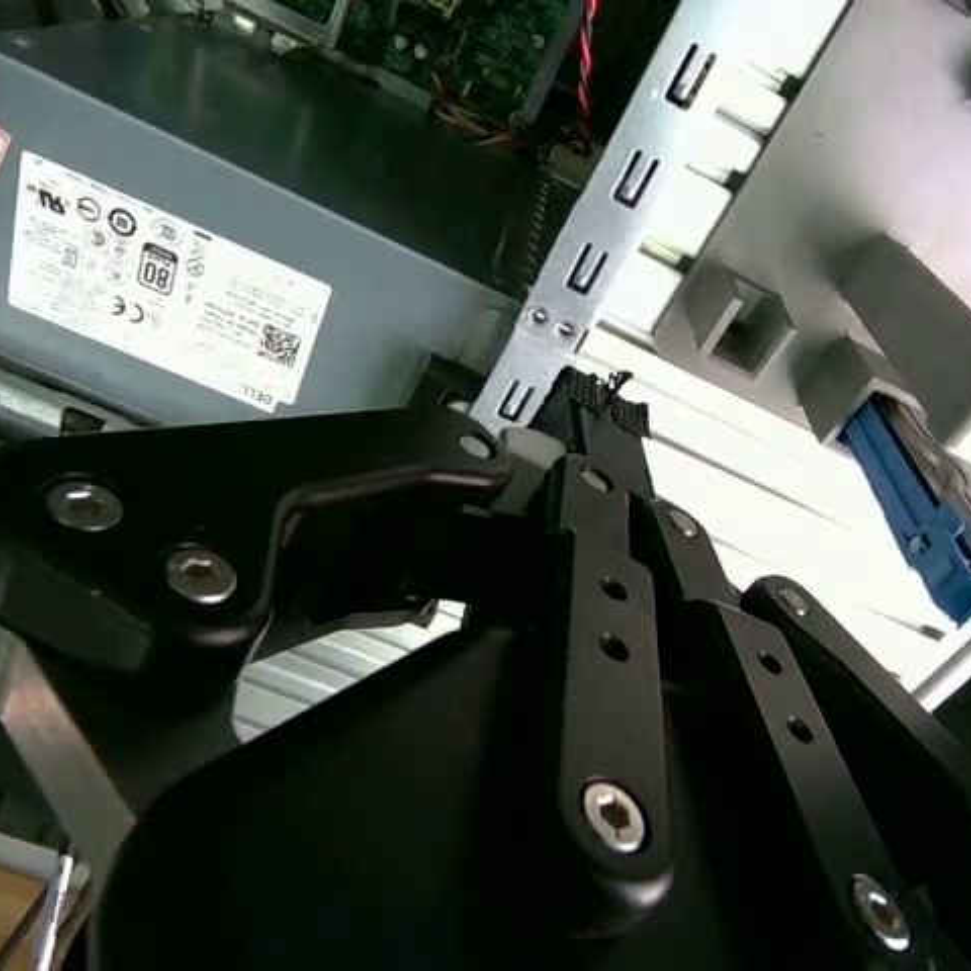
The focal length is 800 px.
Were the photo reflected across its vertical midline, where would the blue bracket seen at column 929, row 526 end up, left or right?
Left.
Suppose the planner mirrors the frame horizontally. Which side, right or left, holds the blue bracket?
Left.
